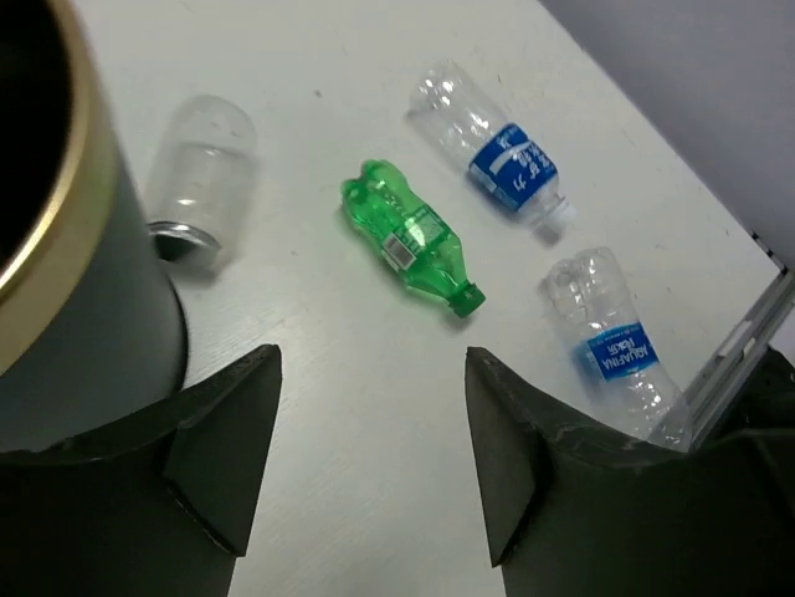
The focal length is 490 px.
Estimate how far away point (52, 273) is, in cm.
13.7
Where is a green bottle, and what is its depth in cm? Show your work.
Position in the image: (415, 241)
Edges: (359, 178), (474, 309)
Apparent span = √((474 - 359)² + (309 - 178)²) = 174 px
Physical span ≈ 15.2 cm
Distance = focal length × physical span / apparent span = 490 × 15.2 / 174 = 42.8 cm
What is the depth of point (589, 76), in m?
0.65
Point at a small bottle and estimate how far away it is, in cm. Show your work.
Position in the image: (636, 397)
Edges: (584, 375), (650, 343)
Apparent span = √((650 - 584)² + (375 - 343)²) = 73 px
Physical span ≈ 7.1 cm
Distance = focal length × physical span / apparent span = 490 × 7.1 / 73 = 47.7 cm
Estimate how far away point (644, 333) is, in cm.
44.3
